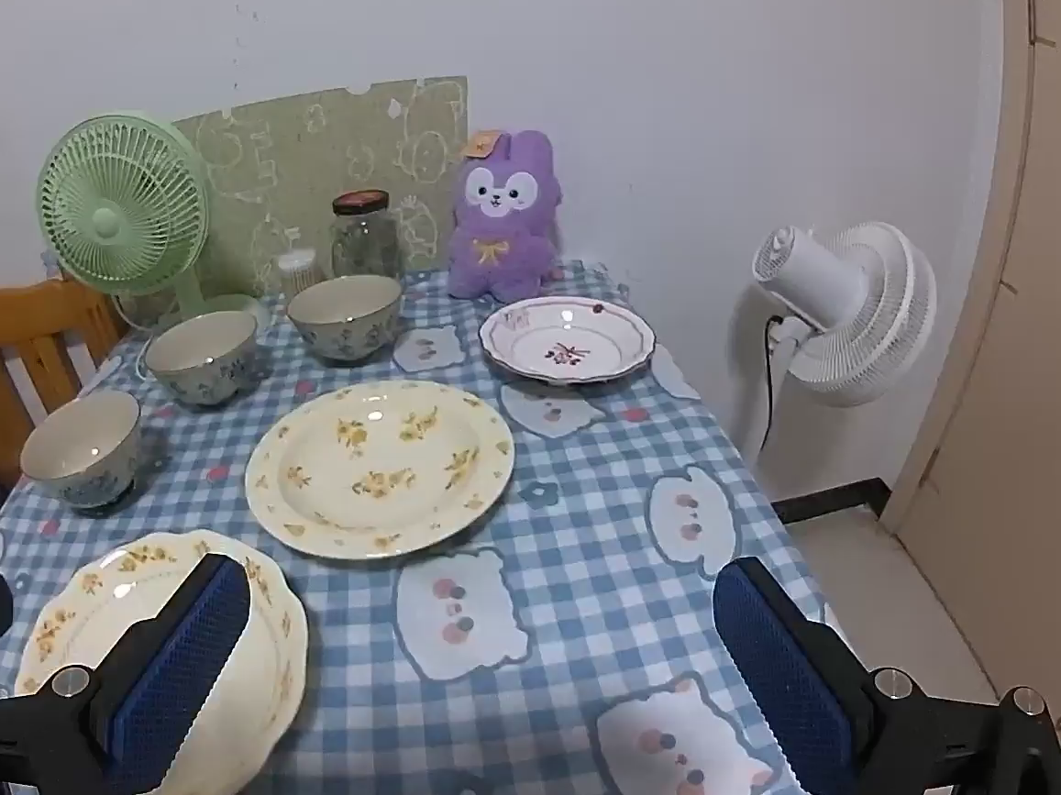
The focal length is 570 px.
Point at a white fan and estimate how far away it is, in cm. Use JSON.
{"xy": [858, 294], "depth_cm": 65.1}
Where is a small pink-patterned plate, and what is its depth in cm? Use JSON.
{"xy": [553, 339], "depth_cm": 60.5}
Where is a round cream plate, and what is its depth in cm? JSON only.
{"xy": [384, 468], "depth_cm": 45.1}
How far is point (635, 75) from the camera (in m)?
0.663
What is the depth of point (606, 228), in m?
0.789
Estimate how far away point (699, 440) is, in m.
0.461
